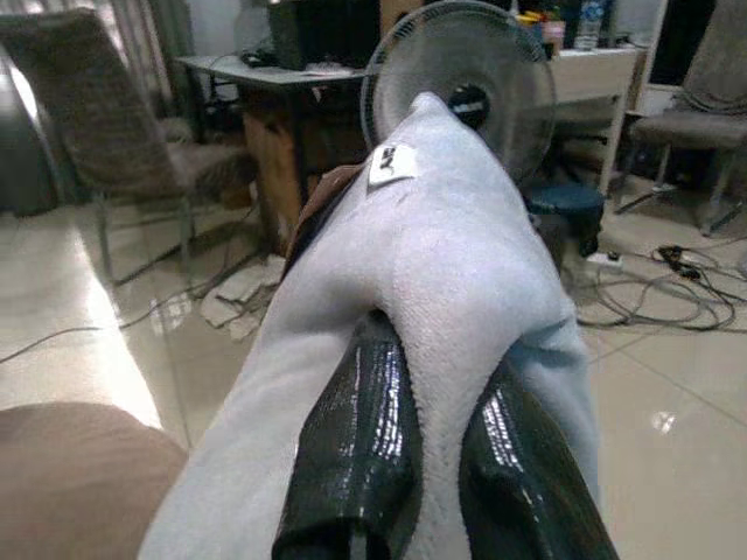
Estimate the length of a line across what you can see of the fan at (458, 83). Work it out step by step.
Actual span ≈ 40.4 cm
Edges: (370, 62), (554, 106)
Span in the image = √((554 - 370)² + (106 - 62)²) = 189 px
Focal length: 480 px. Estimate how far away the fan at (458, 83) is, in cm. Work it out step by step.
Depth = focal length · actual span / span in the image = 480 · 40.4 / 189 = 102.6 cm
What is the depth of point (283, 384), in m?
0.109
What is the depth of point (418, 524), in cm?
6.3
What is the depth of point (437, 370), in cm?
6.5
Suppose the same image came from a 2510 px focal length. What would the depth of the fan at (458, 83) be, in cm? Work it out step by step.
Depth = focal length · actual span / span in the image = 2510 · 40.4 / 189 = 536.5 cm
